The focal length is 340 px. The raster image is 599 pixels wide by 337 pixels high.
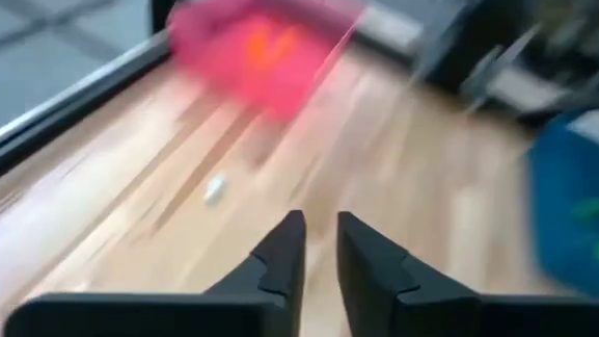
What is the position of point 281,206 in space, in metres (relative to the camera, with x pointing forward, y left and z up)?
(0.343, 0.018, -0.039)

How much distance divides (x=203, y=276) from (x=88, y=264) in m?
0.088

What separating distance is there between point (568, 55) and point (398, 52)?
61.82 inches

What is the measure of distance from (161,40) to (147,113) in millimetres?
128

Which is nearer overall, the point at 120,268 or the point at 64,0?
the point at 120,268

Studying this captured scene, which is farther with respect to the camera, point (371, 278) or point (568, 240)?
point (568, 240)

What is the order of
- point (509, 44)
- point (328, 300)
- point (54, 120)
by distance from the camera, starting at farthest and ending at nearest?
point (509, 44), point (54, 120), point (328, 300)

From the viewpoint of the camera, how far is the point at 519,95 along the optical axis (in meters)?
0.630

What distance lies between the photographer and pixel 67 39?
1.643 metres

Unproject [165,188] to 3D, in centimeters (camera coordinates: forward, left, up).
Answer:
(31.8, 12.8, -1.9)

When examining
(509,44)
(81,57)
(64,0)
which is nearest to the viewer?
(509,44)

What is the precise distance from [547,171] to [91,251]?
529 mm

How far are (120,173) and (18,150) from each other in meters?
0.087

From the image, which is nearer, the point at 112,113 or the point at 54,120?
the point at 54,120

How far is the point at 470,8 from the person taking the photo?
0.486 m

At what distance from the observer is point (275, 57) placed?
0.507m

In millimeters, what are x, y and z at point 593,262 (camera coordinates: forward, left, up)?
(329, -286, -91)

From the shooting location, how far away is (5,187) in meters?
0.275

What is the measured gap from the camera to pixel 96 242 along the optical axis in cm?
26.8

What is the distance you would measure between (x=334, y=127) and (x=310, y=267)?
0.203 metres

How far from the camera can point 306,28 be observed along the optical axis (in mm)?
583

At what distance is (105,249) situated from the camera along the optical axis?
26.7cm

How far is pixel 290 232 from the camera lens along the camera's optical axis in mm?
85
